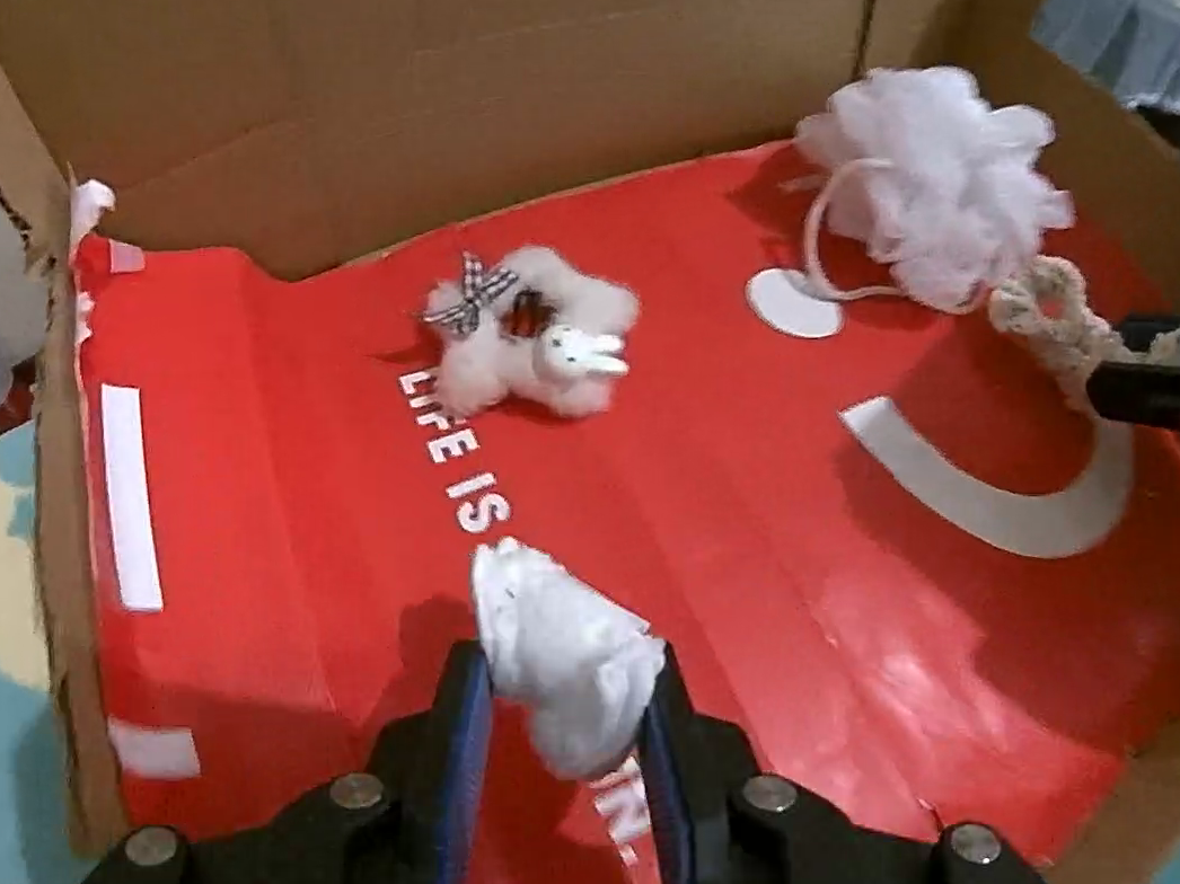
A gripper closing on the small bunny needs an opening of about 56 millimeters.
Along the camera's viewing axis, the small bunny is 180 millimeters out.
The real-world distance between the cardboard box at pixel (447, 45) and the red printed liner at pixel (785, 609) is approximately 178 millimeters.
